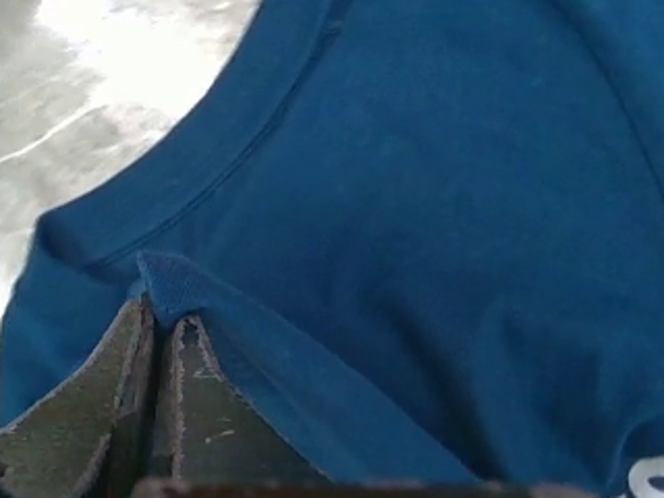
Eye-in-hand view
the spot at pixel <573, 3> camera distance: 11 in.
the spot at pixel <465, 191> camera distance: 12 in.
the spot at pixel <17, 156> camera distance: 11 in.
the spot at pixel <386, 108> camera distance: 11 in.
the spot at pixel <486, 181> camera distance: 12 in.
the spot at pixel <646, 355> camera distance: 12 in.
